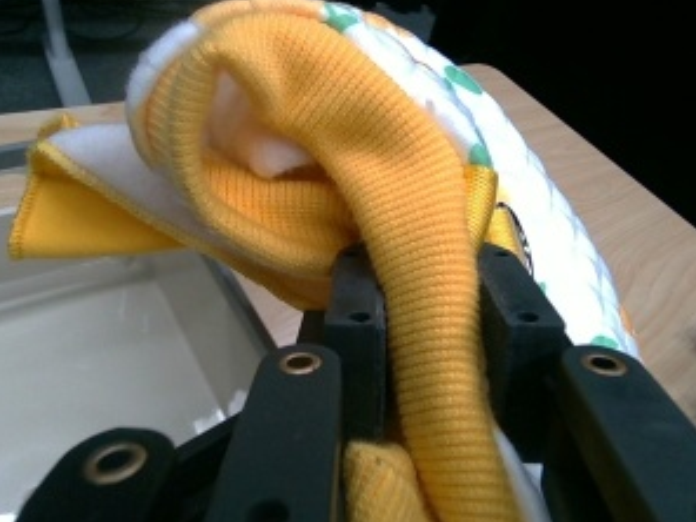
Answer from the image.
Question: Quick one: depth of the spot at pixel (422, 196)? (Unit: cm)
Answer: 8.4

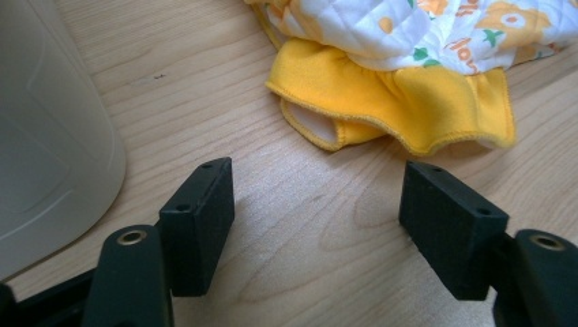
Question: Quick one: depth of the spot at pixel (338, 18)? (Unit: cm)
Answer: 10.7

